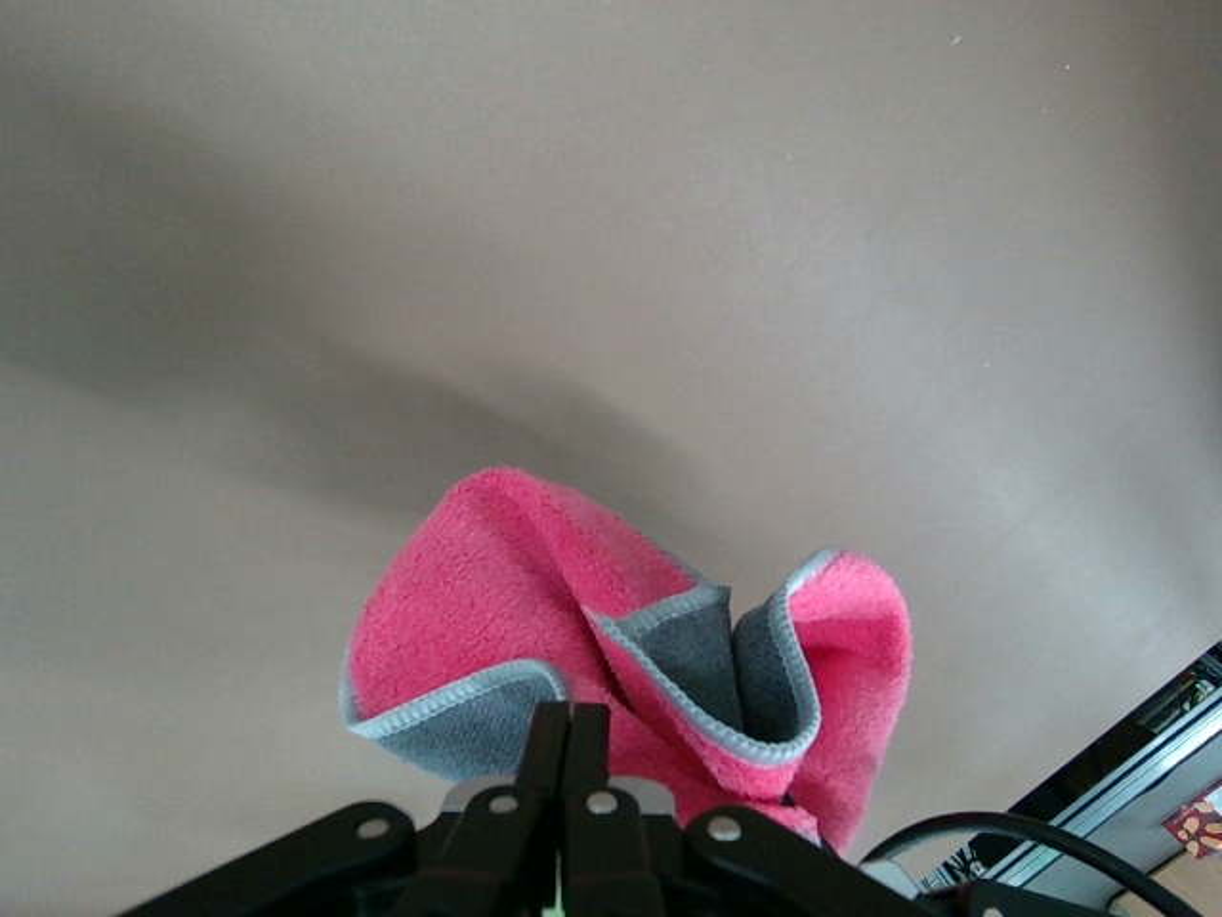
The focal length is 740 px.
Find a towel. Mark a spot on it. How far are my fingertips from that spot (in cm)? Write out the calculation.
Where the fingertips would meet: at (570, 746), depth ≈ 16.4 cm
Towel: at (524, 600), depth ≈ 19.9 cm
Forward = object depth − fingertip depth = 19.9 − 16.4 = 3.5 cm
Right of the fingertips ≈ -1.5 cm
Down from the fingertips ≈ -2.6 cm
Total distance = √(forward² + right² + down²) = √(3.5² + (-1.5)² + (-2.6)²) = 4.6 cm
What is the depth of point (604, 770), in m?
0.133
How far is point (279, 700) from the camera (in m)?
0.457
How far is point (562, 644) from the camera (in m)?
0.190
